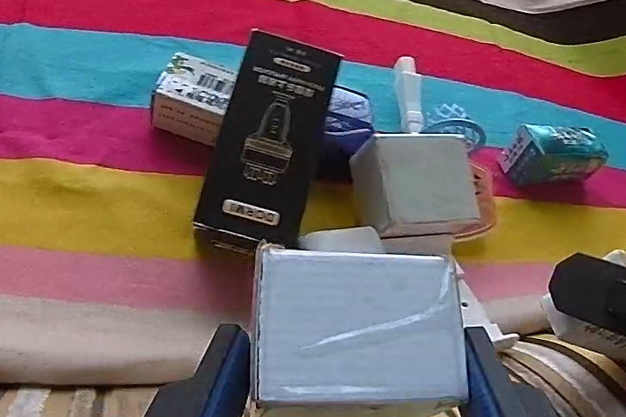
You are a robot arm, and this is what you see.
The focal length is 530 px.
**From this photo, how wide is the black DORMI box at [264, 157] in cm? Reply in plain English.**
Width-wise, the black DORMI box at [264, 157] comes in at 3.8 centimeters.

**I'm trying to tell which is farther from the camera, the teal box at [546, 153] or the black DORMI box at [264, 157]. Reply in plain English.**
For the teal box at [546, 153] versus the black DORMI box at [264, 157], the deeper object is the teal box.

